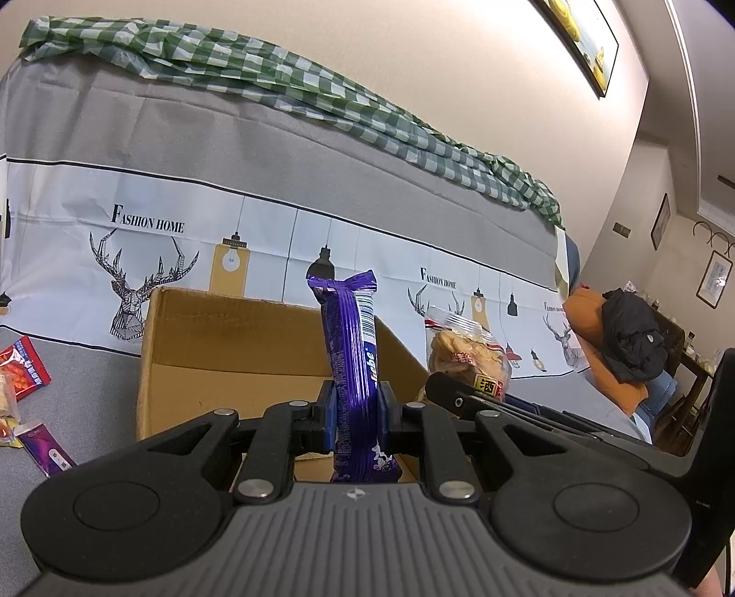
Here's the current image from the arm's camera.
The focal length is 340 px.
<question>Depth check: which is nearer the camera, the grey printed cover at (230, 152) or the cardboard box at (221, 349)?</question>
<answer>cardboard box</answer>
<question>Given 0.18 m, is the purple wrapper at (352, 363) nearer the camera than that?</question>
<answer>yep</answer>
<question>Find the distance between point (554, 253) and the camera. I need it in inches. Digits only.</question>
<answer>46.0</answer>
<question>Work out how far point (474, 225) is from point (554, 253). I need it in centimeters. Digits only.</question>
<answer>56.0</answer>
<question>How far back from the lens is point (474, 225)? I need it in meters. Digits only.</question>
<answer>0.853</answer>
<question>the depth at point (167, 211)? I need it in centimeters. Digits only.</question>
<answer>46.3</answer>
